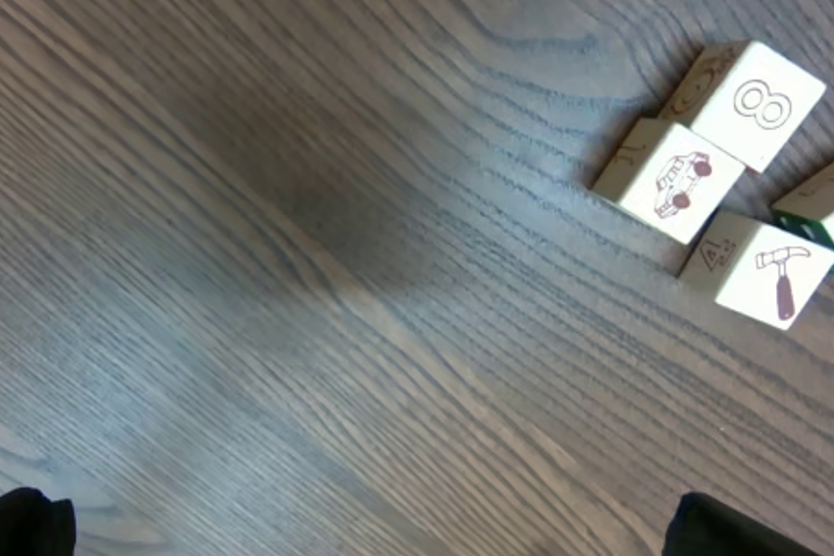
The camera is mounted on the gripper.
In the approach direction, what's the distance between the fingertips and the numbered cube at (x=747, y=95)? About 5 in, forward only.
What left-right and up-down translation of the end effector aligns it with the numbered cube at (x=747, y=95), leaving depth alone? 5 in right and 2 in up in the tool frame.
